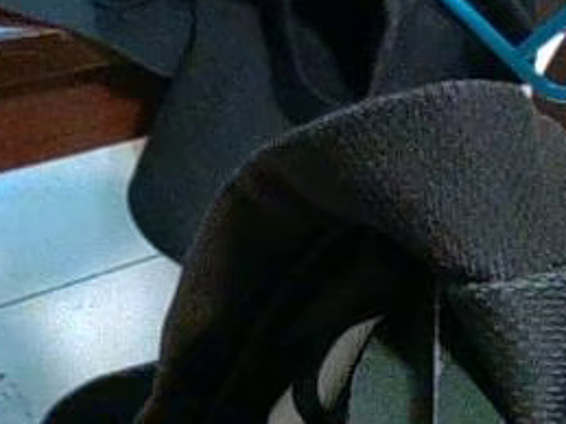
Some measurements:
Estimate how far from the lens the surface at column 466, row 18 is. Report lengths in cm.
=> Around 32 cm
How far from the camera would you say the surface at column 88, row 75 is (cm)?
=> Around 29 cm
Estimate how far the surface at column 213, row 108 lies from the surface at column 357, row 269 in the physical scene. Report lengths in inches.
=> Around 8 in
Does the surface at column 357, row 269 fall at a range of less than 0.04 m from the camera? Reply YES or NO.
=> NO
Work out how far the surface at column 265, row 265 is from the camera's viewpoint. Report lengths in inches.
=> Around 4 in
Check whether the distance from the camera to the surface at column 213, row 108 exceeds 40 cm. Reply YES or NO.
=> NO
